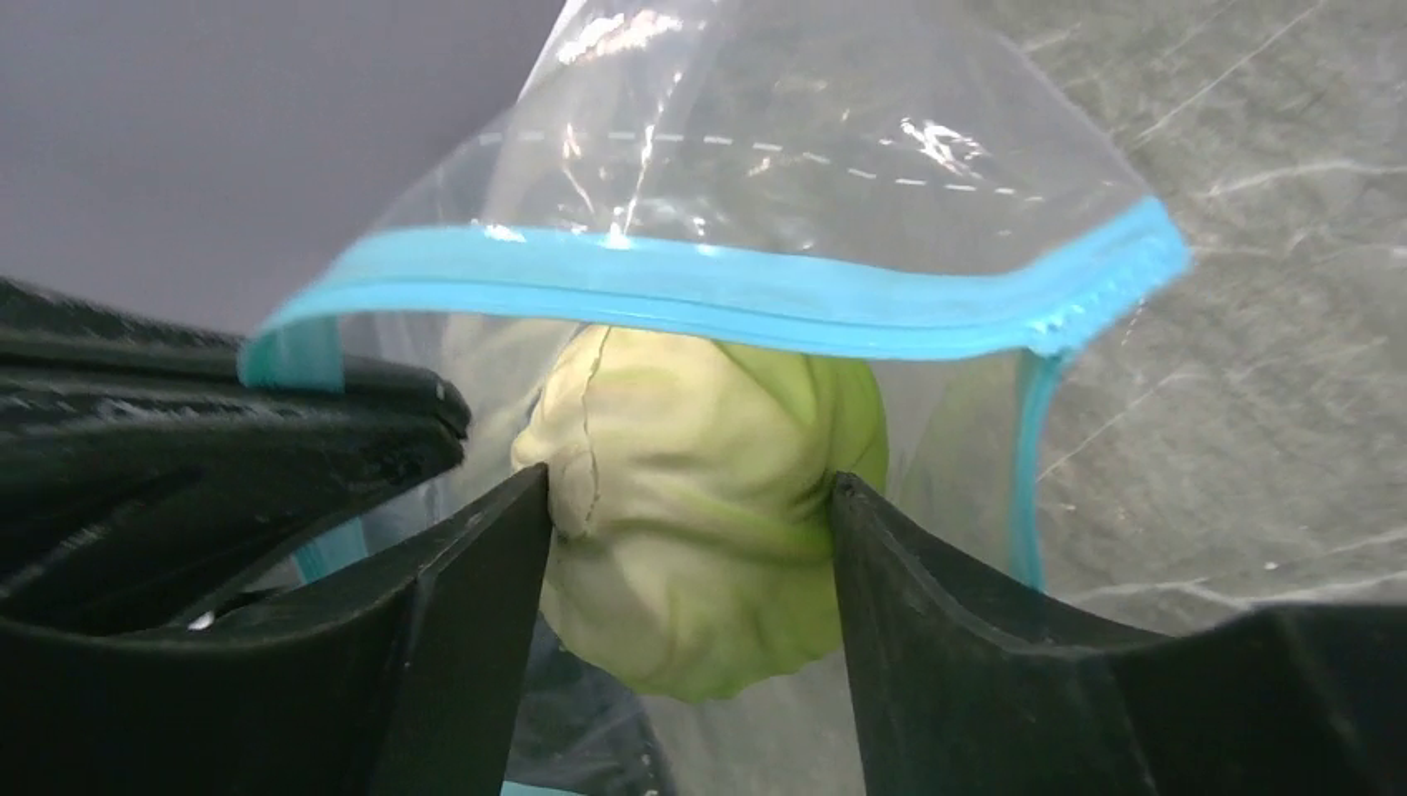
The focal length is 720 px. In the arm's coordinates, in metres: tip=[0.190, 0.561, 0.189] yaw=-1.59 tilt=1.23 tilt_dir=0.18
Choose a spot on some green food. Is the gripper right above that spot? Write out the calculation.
Green food: at (691, 431)
Going straight down, the gripper lands at: (688, 485)
Gap right in the image ≈ 0.011 m
Gap up in the image ≈ 0.005 m
Image right, in the arm's axes = (cos(yaw), sin(yaw)) = (cos(-1.59), sin(-1.59)) = (-0.019, -1.000)
Image up, in the arm's axes = (-sin(yaw), cos(yaw)) = (1.000, -0.019)
Move = gap right * image right + gap up * image up = 0.011 * (-0.019, -1.000) + 0.005 * (1.000, -0.019) = (0.005, -0.011) m
Goal = tip + move = (0.190, 0.561) + (0.005, -0.011) = (0.195, 0.550) m
Length of the move = sqrt(0.005^2 + (-0.011)^2) = 0.012 m
Lined up (within 0.02 m)? 0.012 < 0.02, so yes
